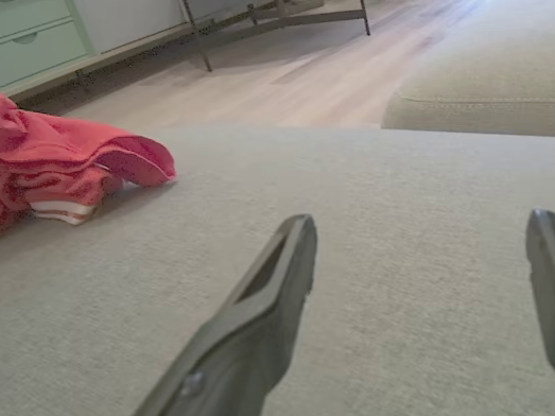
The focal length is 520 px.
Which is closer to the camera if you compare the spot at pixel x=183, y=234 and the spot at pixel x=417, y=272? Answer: the spot at pixel x=417, y=272
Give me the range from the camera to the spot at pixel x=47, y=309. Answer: 30.9 cm
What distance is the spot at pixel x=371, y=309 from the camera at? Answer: 22.1 cm
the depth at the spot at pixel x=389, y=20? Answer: 249.3 cm
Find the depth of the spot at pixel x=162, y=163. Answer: 41.5 cm
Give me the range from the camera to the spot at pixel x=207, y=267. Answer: 29.0 cm
